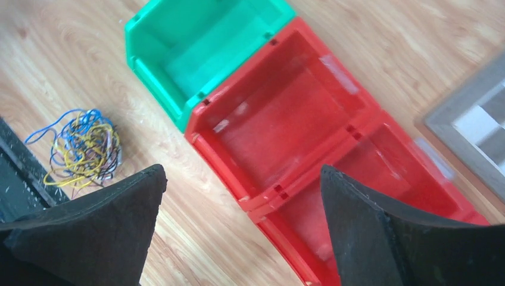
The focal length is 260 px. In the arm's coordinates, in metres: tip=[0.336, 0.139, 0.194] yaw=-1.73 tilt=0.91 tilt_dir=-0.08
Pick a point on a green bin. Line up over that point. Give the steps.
Green bin: at (193, 38)
Spot straight below the gripper: (261, 160)
Offset right in the image ≈ -0.088 m
Offset up in the image ≈ 0.161 m
Image right, in the arm's axes = (cos(yaw), sin(yaw)) = (cos(-1.73), sin(-1.73)) = (-0.159, -0.987)
Image up, in the arm's axes = (-sin(yaw), cos(yaw)) = (0.987, -0.159)
Move = offset right * image right + offset up * image up = -0.088 * (-0.159, -0.987) + 0.161 * (0.987, -0.159) = (0.173, 0.061) m
Goal = tip + move = (0.336, 0.139) + (0.173, 0.061) = (0.509, 0.200) m
Distance to move = sqrt(0.173^2 + 0.061^2) = 0.183 m
Lined up before the move (within 0.02 m)? 0.183 >= 0.02, so no
